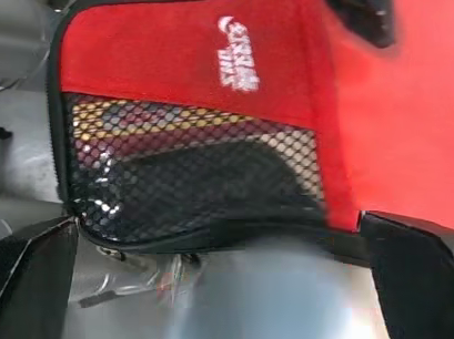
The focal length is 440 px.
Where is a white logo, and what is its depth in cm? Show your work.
Location: (236, 67)
Edge pixels: (218, 56), (252, 52)
Size in pixels = √((252 - 218)² + (56 - 52)²) = 34 px
Real size ≈ 1.5 cm
Depth = focal length × real size / size in pixels = 440 × 1.5 / 34 = 19.4 cm
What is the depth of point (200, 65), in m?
0.196
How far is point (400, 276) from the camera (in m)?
0.086
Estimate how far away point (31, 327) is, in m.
0.073
